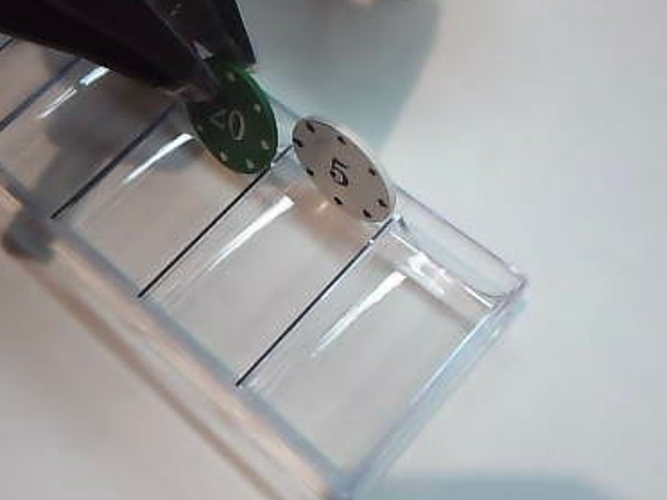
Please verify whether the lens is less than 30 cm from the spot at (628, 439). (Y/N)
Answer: Y
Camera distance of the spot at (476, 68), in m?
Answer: 0.279 m
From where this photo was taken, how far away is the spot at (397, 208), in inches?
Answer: 10.2 in
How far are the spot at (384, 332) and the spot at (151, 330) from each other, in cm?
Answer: 7.1 cm
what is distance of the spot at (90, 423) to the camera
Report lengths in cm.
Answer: 23.5 cm
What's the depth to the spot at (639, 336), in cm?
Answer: 23.9 cm
